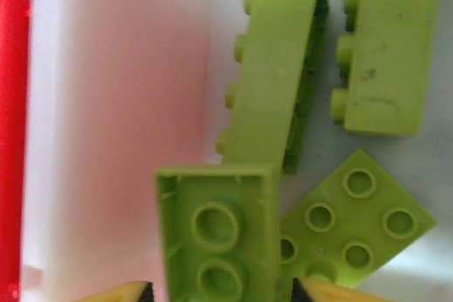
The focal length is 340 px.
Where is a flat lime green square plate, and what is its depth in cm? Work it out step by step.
Position in the image: (356, 218)
Opposite edges: (295, 276), (398, 185)
Size in the image = √((398 − 295)² + (276 − 185)²) = 137 px
Physical size ≈ 4.3 cm
Distance from the camera = focal length × physical size / size in the image = 340 × 4.3 / 137 = 10.7 cm
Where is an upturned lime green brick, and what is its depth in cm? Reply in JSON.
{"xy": [216, 261], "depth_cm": 8.9}
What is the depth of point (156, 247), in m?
0.121
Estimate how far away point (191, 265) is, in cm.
9.5
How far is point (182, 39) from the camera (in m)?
0.123
